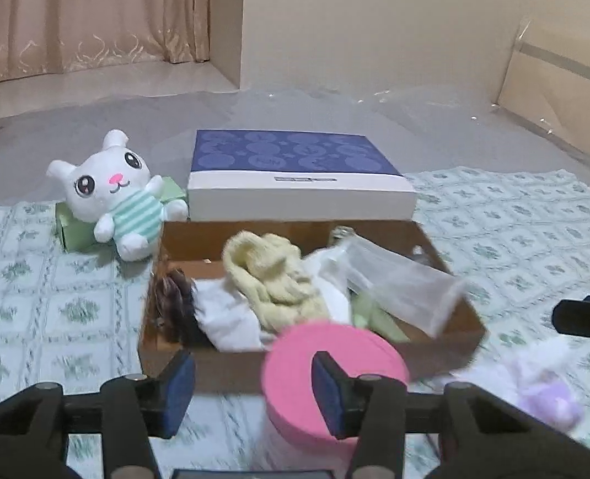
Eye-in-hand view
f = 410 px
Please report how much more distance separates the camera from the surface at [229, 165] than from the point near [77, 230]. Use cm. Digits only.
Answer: 15.0
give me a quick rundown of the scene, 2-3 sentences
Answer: A patterned floral cloth holds an open brown box with crumpled fabric and a plastic bag in it, plus a stuffed toy, a blue-topped white box and a pink-lidded container. Black gripper fingers show along the bottom edge. Curtains and a pale wall are in the background.
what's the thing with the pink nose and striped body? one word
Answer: Plush
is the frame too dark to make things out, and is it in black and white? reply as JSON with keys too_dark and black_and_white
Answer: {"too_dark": false, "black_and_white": false}
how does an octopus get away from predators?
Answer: It can squirt ink and jet away while the predator is confused.
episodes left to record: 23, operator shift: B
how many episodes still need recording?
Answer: 23 episodes
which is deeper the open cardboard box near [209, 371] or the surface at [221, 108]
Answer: surface at [221, 108]
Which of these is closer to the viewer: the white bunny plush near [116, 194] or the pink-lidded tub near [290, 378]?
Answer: pink-lidded tub
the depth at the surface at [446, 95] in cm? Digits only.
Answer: 158.7
